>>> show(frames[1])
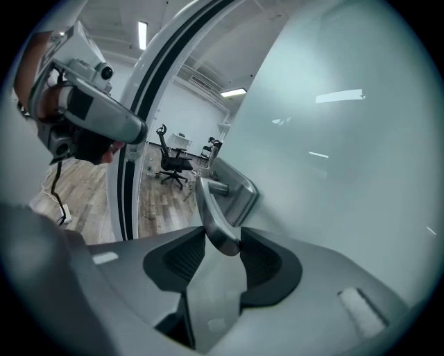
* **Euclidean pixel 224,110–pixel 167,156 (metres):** 3.7
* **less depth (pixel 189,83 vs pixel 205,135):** pixel 189,83
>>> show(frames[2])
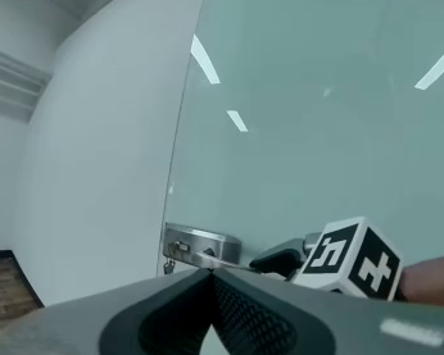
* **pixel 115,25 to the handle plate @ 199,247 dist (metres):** 1.3
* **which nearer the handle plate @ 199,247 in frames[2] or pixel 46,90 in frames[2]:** handle plate @ 199,247 in frames[2]
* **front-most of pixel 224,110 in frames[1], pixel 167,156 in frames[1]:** pixel 167,156 in frames[1]
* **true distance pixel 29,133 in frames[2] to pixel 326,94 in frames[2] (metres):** 2.3
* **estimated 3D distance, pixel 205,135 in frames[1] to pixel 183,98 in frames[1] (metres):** 1.8
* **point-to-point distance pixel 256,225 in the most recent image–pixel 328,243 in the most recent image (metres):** 0.2
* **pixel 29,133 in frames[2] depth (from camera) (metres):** 1.3
